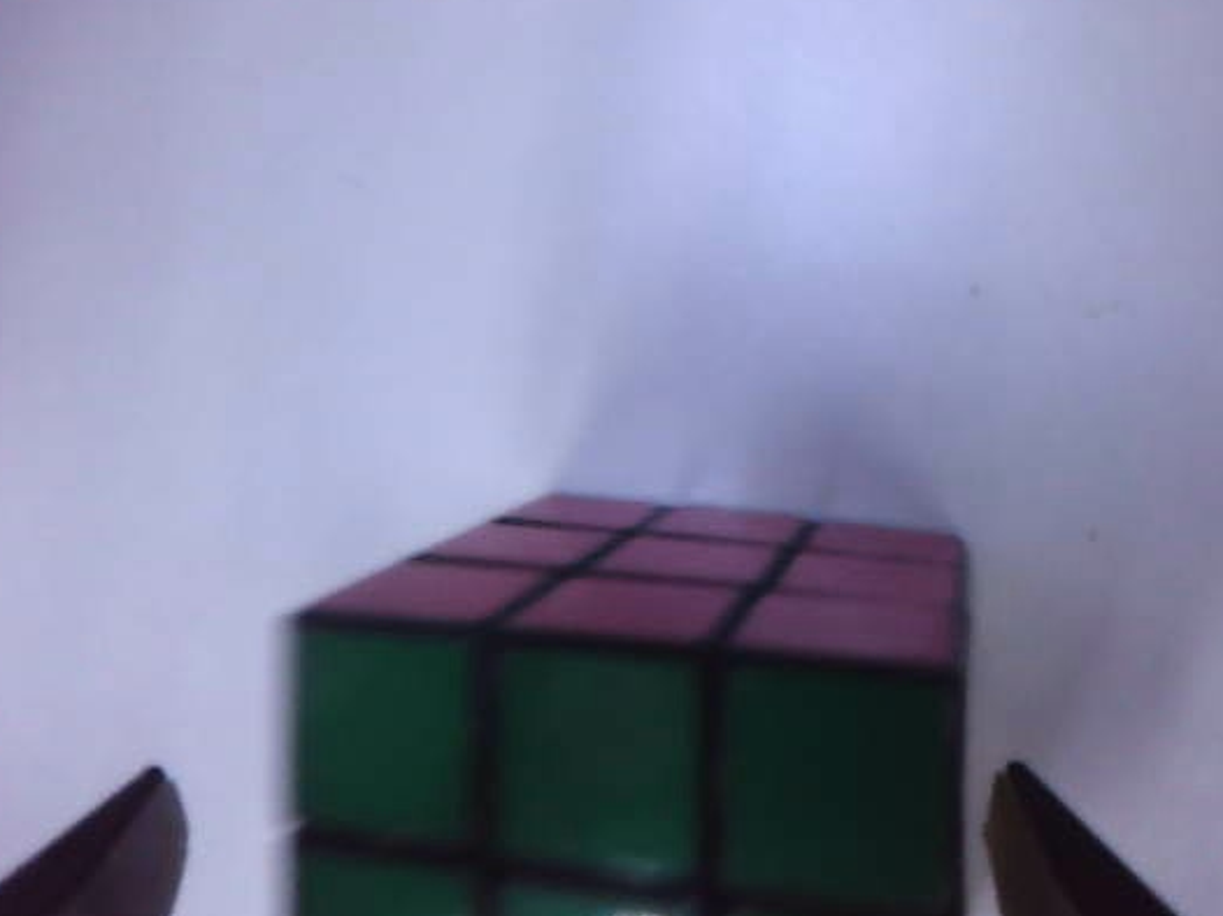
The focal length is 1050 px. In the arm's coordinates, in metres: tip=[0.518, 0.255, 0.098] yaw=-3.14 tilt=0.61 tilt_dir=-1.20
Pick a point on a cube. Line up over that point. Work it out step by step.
Cube: at (608, 712)
Spot straight below the gripper: (586, 782)
Gap right in the picture ≈ 0.005 m
Gap up in the picture ≈ 0.009 m
Picture right, in the arm's axes = (cos(yaw), sin(yaw)) = (cos(-3.14), sin(-3.14)) = (-1.000, -0.002)
Picture up, in the arm's axes = (-sin(yaw), cos(yaw)) = (0.002, -1.000)
Move = gap right * picture right + gap up * picture up = 0.005 * (-1.000, -0.002) + 0.009 * (0.002, -1.000) = (-0.005, -0.009) m
Goal = tip + move = (0.518, 0.255) + (-0.005, -0.009) = (0.513, 0.246) m
Distance to move = sqrt((-0.005)^2 + (-0.009)^2) = 0.010 m
Lined up before moving (within 0.02 m)? 0.010 < 0.02, so yes
